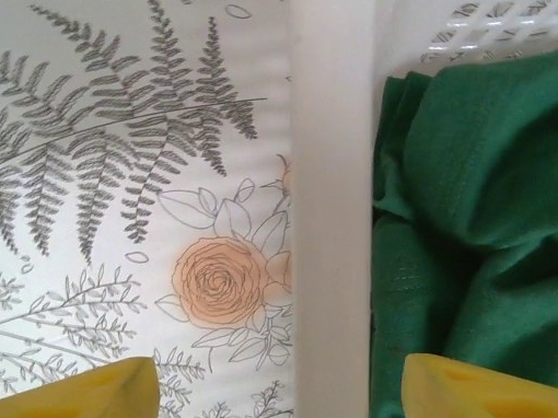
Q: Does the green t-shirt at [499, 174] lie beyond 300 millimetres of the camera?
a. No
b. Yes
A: a
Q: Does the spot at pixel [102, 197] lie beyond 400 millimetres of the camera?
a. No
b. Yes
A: a
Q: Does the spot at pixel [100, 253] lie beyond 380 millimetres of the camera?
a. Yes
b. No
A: b
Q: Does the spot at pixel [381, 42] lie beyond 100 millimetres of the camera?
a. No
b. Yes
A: b
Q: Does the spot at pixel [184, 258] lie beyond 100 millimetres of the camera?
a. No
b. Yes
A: b
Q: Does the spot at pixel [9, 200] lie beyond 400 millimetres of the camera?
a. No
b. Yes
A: a
